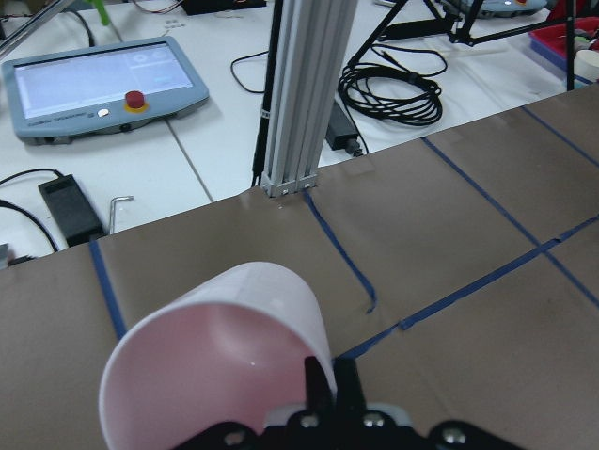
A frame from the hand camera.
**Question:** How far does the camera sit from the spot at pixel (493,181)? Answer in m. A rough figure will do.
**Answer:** Approximately 0.63 m

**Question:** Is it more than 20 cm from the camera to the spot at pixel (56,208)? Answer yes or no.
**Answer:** Yes

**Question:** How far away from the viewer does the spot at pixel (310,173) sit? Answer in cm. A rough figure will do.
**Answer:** Approximately 54 cm

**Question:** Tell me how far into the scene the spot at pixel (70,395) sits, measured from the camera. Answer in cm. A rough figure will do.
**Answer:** Approximately 37 cm

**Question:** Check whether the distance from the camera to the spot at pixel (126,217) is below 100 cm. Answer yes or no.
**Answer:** Yes

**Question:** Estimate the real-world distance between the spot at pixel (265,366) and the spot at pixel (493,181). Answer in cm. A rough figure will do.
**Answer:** Approximately 53 cm

